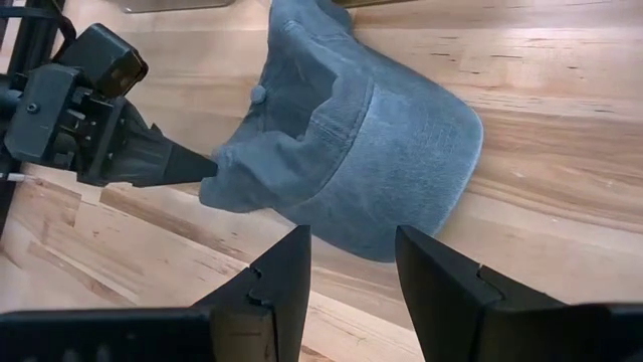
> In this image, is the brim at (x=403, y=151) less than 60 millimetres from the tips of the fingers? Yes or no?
No.
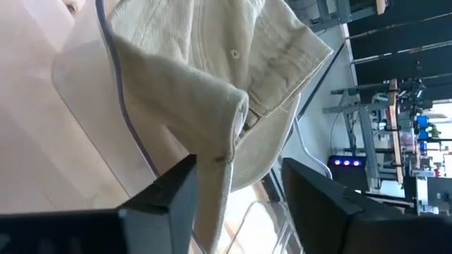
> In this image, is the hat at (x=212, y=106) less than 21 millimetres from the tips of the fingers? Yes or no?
No.
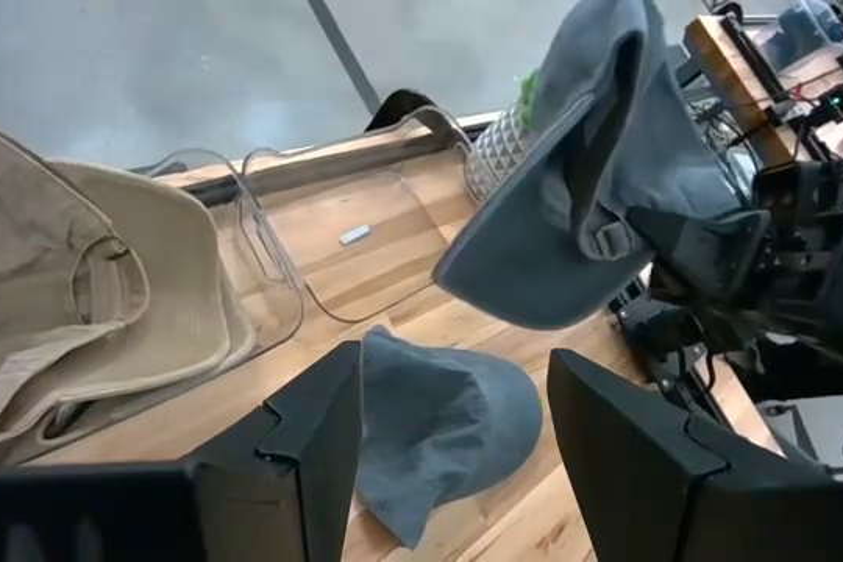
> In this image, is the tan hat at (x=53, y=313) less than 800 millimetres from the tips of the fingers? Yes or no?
Yes.
